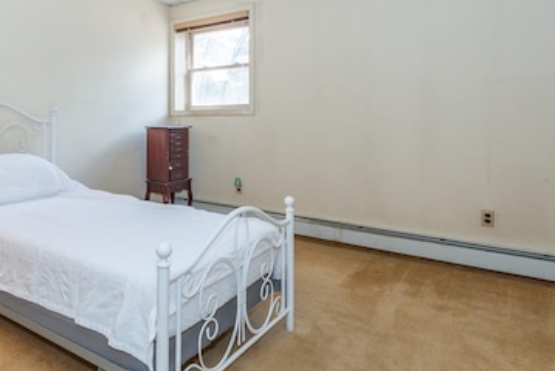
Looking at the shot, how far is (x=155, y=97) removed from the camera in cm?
453

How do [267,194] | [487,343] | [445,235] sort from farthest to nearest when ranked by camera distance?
[267,194] → [445,235] → [487,343]

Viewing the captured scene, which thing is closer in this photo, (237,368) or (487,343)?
(237,368)

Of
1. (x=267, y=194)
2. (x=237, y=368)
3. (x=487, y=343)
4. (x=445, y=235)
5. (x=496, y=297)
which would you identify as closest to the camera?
(x=237, y=368)

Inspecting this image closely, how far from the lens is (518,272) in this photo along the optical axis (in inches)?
141

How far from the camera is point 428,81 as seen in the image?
144 inches

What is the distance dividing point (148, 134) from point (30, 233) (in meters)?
2.41

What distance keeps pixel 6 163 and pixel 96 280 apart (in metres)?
1.56

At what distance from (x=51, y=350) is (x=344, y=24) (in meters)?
3.35

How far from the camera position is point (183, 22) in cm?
454

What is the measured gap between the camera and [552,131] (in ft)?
11.0

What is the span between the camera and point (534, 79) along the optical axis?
3.35 m

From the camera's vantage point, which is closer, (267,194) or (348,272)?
(348,272)

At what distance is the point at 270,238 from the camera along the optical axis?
7.59 feet

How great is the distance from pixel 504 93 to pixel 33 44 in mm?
3637

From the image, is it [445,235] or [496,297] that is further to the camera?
[445,235]

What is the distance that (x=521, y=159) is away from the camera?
3.47 meters

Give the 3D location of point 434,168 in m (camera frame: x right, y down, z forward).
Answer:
(1.20, -0.17, 3.74)

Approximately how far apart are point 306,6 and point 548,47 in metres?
1.85

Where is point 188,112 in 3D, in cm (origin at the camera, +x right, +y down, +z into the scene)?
(-102, -83, 469)

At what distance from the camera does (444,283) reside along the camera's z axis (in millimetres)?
3372

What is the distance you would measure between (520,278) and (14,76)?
13.2 ft

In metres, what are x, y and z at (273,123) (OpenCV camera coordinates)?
(-0.06, -0.63, 4.30)
